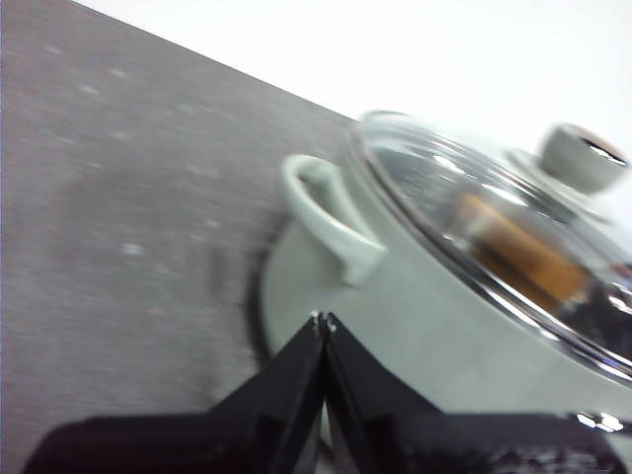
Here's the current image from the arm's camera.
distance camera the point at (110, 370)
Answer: 8.9 in
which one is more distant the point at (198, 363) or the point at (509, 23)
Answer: the point at (509, 23)
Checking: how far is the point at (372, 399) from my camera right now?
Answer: 3.3 in
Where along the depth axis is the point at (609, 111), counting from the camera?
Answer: 35.0 in
